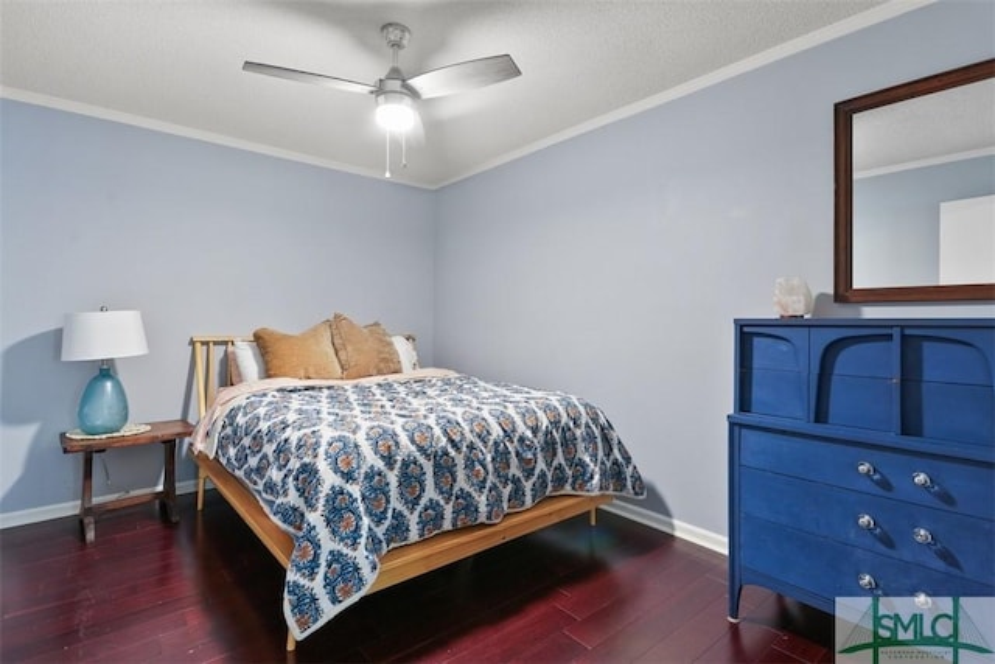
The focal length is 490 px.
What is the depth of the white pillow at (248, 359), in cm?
334.8
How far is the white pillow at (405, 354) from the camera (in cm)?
387.3
